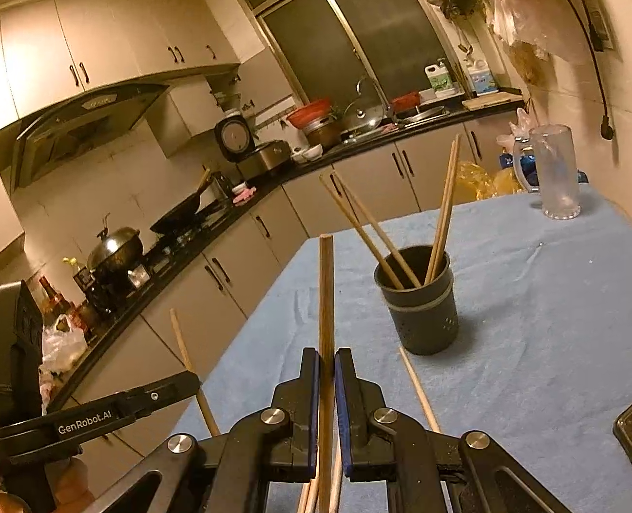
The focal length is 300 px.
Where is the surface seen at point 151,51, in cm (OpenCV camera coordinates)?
(-91.7, -116.7, 119.2)

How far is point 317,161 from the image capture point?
1.61 meters

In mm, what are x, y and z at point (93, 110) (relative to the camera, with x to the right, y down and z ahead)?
(-921, -629, 875)

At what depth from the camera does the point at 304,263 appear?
0.67 metres

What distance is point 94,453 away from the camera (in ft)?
1.98

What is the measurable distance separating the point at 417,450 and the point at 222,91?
240.7cm

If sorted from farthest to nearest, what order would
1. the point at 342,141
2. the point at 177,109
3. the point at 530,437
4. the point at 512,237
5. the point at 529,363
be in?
1. the point at 342,141
2. the point at 177,109
3. the point at 512,237
4. the point at 529,363
5. the point at 530,437

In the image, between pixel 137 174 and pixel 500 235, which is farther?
pixel 137 174

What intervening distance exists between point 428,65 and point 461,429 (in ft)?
6.82

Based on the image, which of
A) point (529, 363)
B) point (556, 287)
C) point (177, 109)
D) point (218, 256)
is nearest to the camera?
point (529, 363)

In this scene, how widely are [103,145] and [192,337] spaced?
1.21 m

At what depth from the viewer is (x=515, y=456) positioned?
16.3 cm

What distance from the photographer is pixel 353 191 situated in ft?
5.34

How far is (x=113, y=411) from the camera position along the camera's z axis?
113 mm

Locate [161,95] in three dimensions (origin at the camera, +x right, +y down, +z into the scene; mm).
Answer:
(-800, -849, 1240)

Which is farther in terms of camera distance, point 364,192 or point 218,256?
point 364,192

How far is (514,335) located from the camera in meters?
0.27

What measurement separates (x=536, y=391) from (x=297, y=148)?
2.10m

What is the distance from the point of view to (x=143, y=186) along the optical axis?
4.931 ft

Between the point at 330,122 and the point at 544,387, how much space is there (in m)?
1.89

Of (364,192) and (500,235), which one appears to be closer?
(500,235)

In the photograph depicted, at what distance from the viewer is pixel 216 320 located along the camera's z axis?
1.18 meters

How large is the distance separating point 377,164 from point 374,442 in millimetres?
1552
